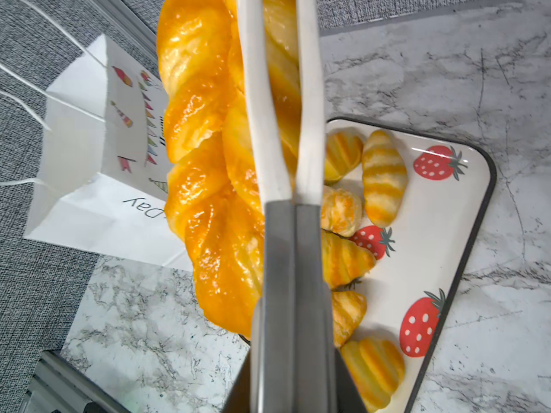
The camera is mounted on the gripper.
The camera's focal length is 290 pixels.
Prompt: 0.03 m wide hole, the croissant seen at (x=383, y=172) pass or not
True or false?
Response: false

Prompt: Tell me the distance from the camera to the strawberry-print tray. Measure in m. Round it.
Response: 0.37 m

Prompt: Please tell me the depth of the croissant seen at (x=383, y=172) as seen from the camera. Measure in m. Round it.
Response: 0.39 m

